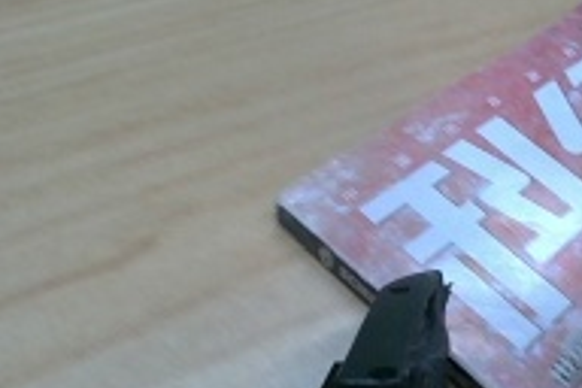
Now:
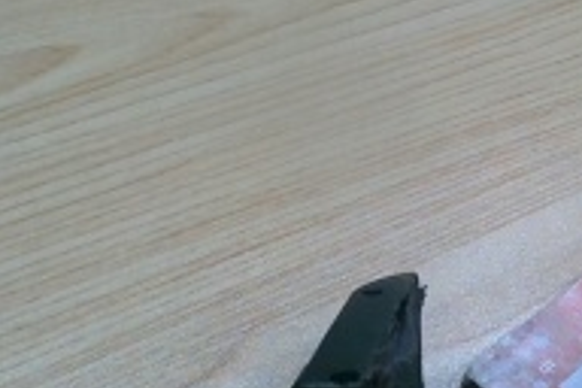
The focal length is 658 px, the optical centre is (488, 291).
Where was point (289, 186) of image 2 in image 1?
[215, 96]
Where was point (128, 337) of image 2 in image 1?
[53, 223]
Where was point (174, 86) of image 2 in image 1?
[107, 2]
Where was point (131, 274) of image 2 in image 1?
[58, 168]
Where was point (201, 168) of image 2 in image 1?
[130, 77]
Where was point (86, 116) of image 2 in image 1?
[18, 26]
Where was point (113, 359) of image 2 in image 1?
[38, 240]
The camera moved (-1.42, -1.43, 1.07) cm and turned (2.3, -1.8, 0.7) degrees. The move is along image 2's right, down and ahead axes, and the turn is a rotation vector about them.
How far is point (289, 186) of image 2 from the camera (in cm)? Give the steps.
Same point in image 1: (215, 96)
Lens distortion: small
Without the rotation = (215, 96) rotated by (-2.3, 1.8, -0.7) degrees = (240, 130)
Disparity in y = 130 − 186 = -56 px
Pixels from centre = 130 − 291 = -161 px
Depth = (focal length × move down − pixels from centre × move ahead) ÷ disparity = (658 × (-1.43) − (-161) × 1.07) ÷ (-56) = (-940.94 − (-172.27)) ÷ (-56) = -768.67 ÷ (-56) = 13.7 cm
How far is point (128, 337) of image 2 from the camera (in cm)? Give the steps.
Same point in image 1: (53, 223)
Lens distortion: small
Without the rotation = (53, 223) rotated by (-2.3, 1.8, -0.7) degrees = (83, 256)
Disparity in y = 256 − 337 = -81 px
Pixels from centre = 256 − 291 = -35 px
Depth = (focal length × move down − pixels from centre × move ahead) ÷ disparity = (658 × (-1.43) − (-35) × 1.07) ÷ (-81) = (-940.94 − (-37.45)) ÷ (-81) = -903.49 ÷ (-81) = 11.2 cm
